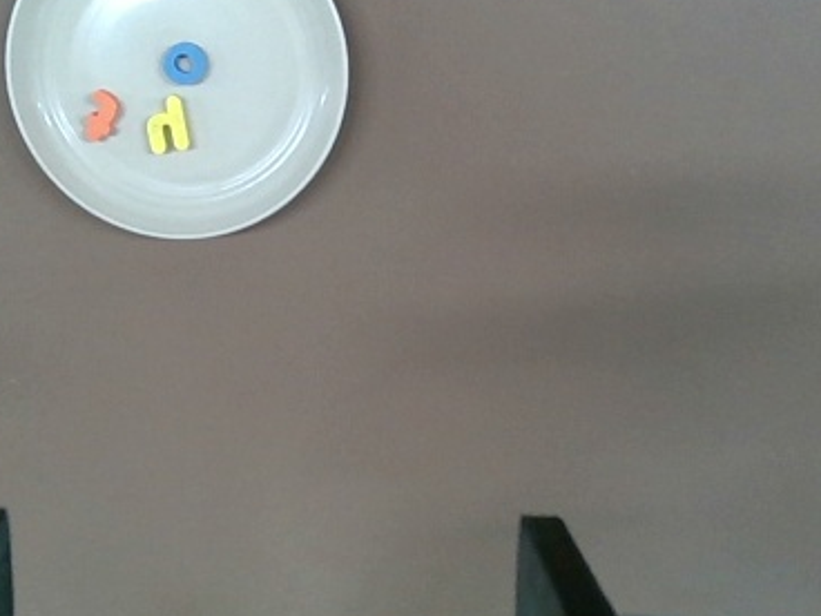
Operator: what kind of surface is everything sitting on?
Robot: it's a plain, flat brownish-grey surface.
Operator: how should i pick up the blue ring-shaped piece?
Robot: pinch it gently by its outer edges and lift straight up.
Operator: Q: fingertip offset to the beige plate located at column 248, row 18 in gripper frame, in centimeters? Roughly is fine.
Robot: 3 centimeters left, then 14 centimeters up, then 37 centimeters forward
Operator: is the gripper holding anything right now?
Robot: no, nothing
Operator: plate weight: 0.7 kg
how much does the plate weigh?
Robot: 0.7 kg
